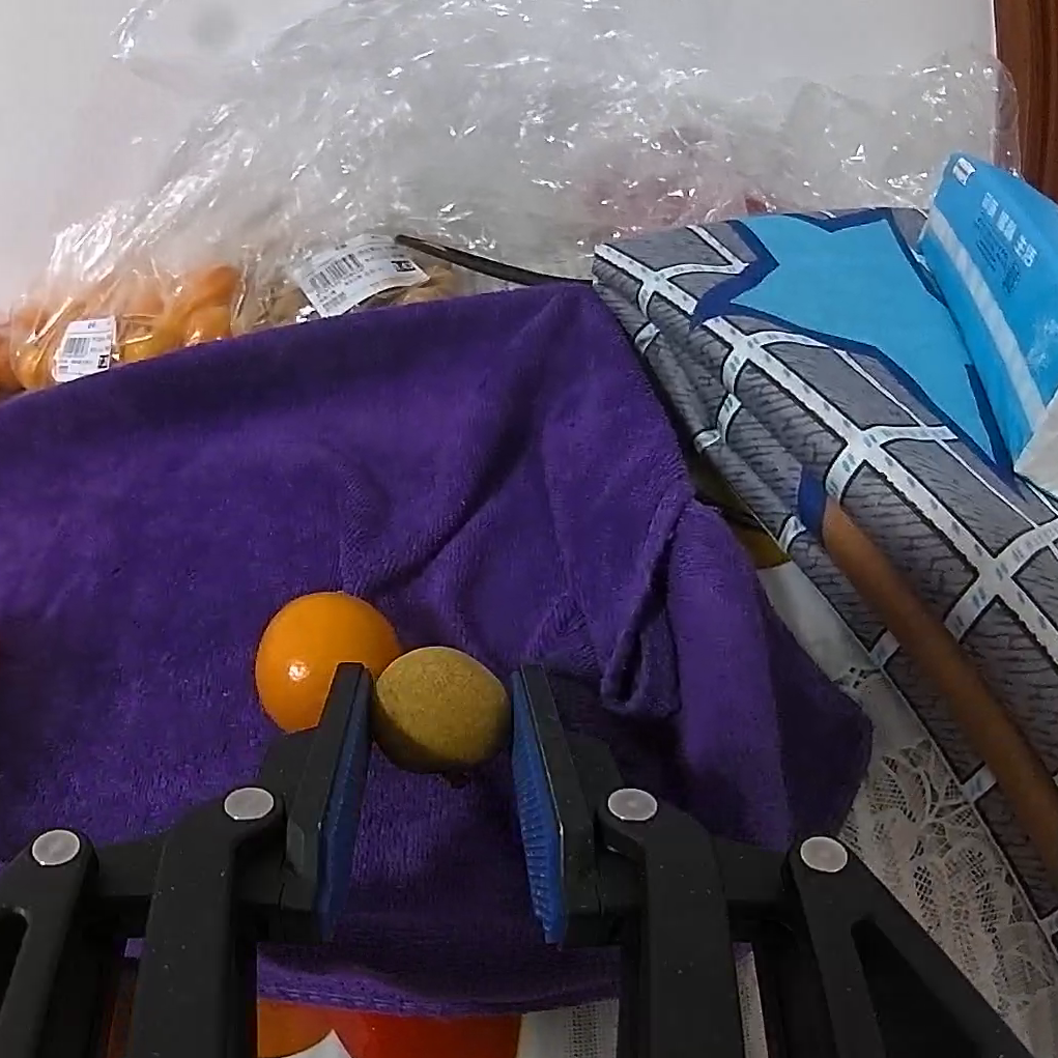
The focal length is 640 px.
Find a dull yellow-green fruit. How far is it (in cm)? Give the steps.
Position in the image: (441, 710)
Edge pixels: (373, 711), (512, 711)
Apparent span = 512 - 373 = 139 px
Physical span: about 2.4 cm
Distance from the camera = focal length * physical span / apparent span = 640 * 2.4 / 139 = 11.1 cm
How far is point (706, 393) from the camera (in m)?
0.173
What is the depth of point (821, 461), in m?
0.129
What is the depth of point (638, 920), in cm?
6.0
